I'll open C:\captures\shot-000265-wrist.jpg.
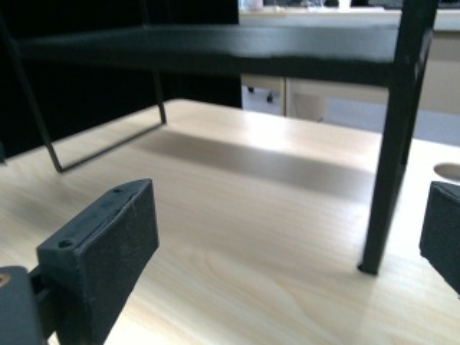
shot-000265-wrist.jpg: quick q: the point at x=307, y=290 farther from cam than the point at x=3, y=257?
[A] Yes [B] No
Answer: B
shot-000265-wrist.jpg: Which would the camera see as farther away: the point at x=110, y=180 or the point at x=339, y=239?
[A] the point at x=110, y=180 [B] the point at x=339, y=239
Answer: A
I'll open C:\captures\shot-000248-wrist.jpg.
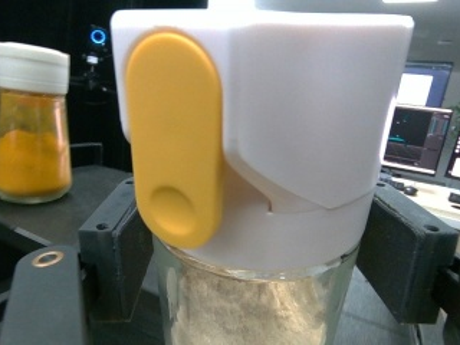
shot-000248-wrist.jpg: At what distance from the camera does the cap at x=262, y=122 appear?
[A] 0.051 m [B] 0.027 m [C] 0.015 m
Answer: A
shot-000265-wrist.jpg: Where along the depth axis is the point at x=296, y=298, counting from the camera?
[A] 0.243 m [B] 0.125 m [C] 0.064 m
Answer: A
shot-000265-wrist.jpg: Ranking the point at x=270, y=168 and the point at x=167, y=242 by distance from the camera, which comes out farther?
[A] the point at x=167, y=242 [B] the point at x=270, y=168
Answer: B
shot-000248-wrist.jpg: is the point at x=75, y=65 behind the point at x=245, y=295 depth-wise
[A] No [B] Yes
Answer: B
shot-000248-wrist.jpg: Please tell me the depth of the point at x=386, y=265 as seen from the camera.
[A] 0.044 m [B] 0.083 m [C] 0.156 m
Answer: B
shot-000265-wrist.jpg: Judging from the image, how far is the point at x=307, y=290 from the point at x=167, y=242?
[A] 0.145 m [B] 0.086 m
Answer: A
